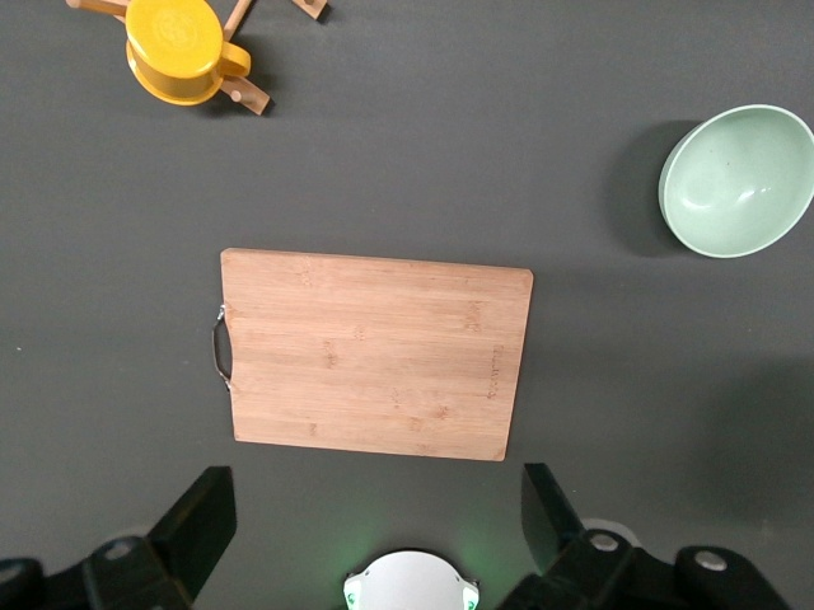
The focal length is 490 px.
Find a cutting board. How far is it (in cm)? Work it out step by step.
Position in the image: (363, 355)
Edge pixels: (232, 345), (520, 365)
Span in pixels = √((520 − 232)² + (365 − 345)²) = 289 px
Actual span ≈ 32.6 cm
Depth = focal length × actual span / span in pixels = 490 × 32.6 / 289 = 55.3 cm
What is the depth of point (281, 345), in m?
0.555
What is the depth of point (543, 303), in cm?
53.9
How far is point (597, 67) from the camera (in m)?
0.460
